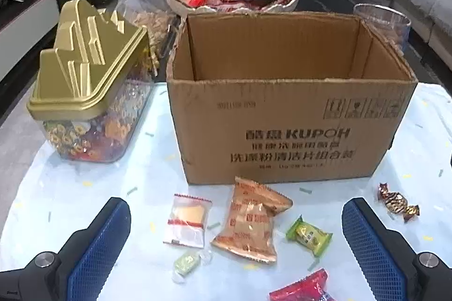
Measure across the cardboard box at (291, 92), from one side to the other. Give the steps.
True size ≈ 20.4 cm
Opposite edges: (290, 13), (293, 181)
Apparent size = √((293 - 290)² + (181 - 13)²) = 168 px
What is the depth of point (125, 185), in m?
0.334
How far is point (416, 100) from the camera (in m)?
0.441
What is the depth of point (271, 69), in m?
0.389
